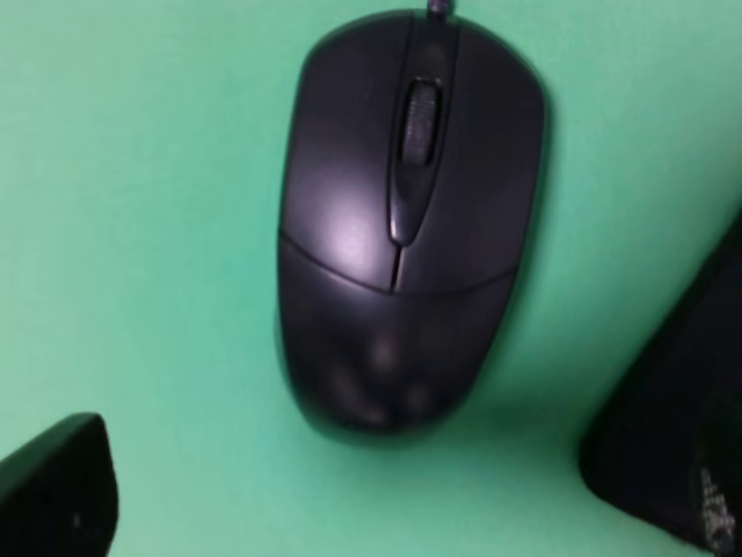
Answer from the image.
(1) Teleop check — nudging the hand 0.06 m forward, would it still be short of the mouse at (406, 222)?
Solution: No.
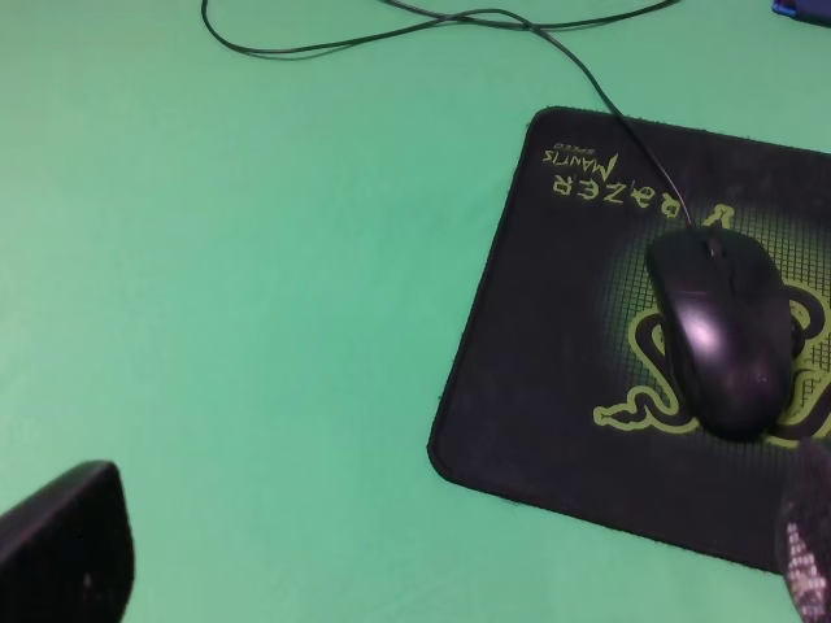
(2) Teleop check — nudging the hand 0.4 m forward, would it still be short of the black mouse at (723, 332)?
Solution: No.
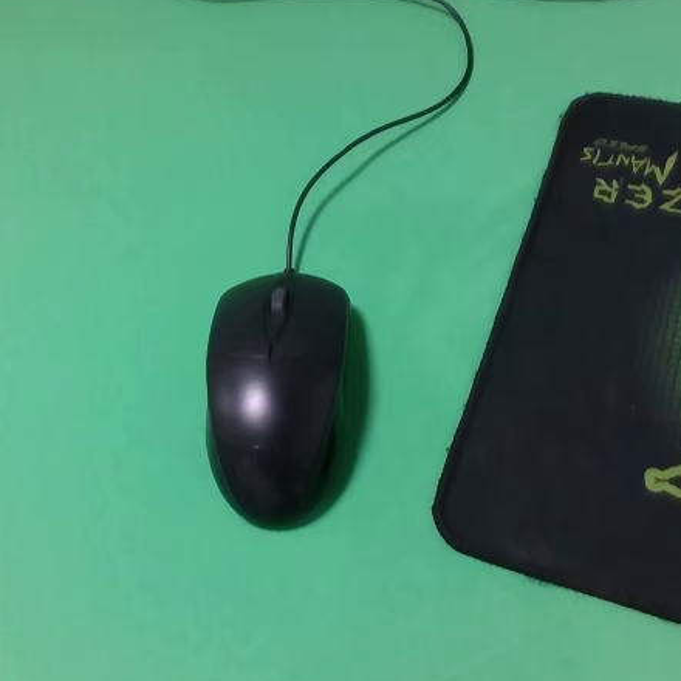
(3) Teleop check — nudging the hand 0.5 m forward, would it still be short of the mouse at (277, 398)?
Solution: No.
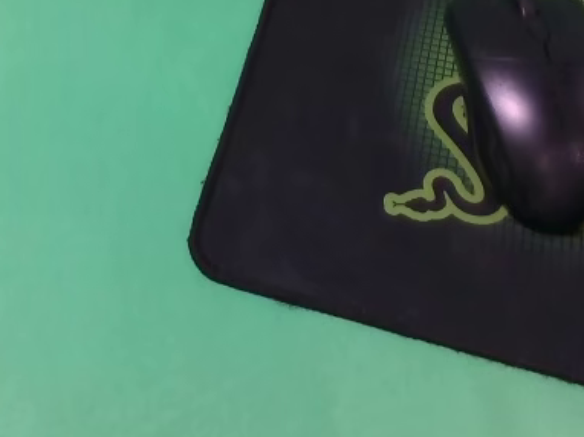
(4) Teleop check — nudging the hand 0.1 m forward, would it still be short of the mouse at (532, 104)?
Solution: Yes.
